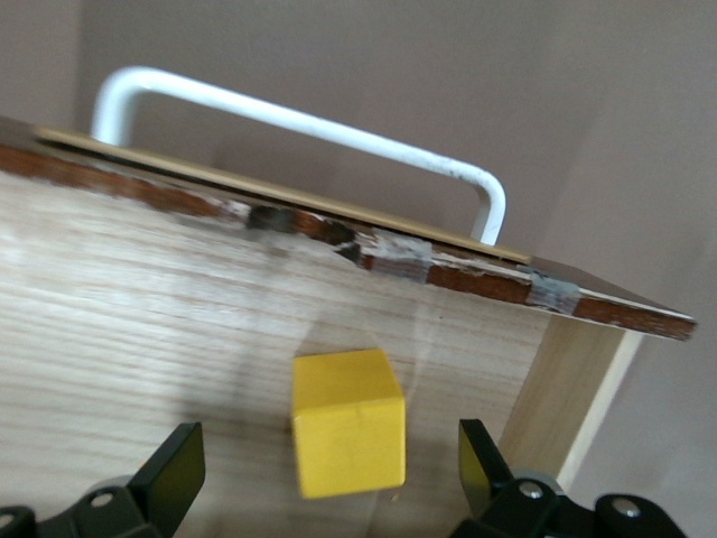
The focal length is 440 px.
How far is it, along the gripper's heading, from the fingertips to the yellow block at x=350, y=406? roughly 2 centimetres
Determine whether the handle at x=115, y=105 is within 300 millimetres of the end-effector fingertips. yes
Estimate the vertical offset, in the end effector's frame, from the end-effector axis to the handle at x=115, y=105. up by 12 centimetres
